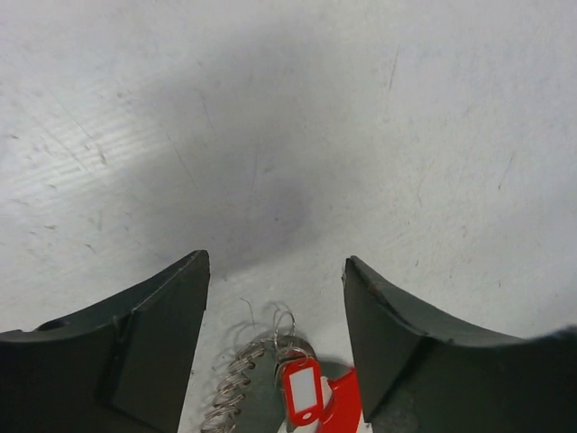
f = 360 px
the depth at the surface at <206, 328> in cm?

~18.7cm.

How far into the scene is the key at <302, 391>, counting from the camera in cm?

~21.0cm.

If I'm looking through this camera, how far away is the surface at <244, 389> in cm?

~20.2cm.

The surface at <317, 143> vs the surface at <408, 321>: is the first one farther from the camera? True or false?

True.

Of the surface at <557, 143> and the surface at <109, 347>, which sits deeper in the scene?

The surface at <557, 143>.

Tell me the distance from the viewpoint to the surface at <162, 103>. Answer in cm.

~15.5cm.

How far apart are the surface at <162, 103> and the key at <302, 391> in real space, point to point in cm?

~17.5cm.

